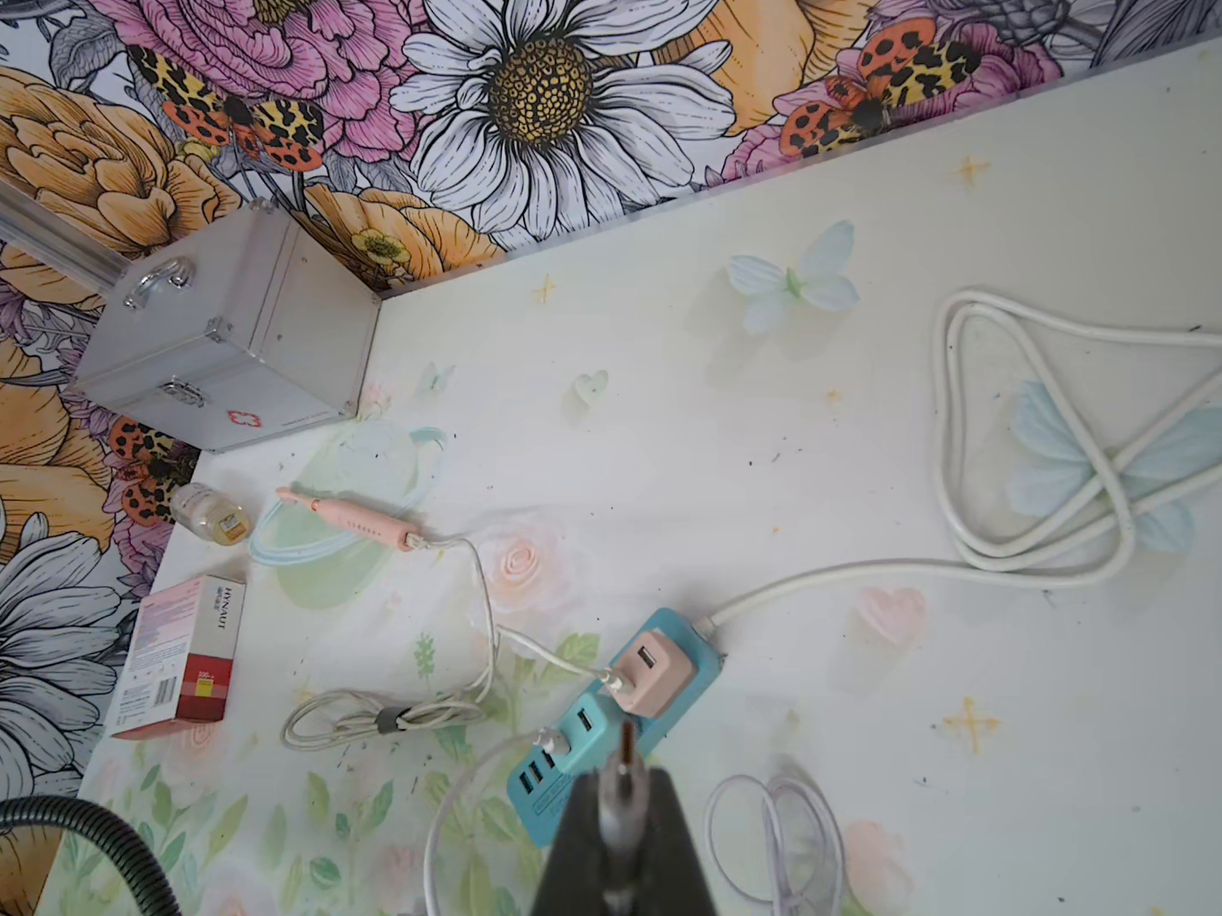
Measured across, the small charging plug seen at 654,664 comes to 1.7 inches.
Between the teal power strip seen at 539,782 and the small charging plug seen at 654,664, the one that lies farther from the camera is the teal power strip.
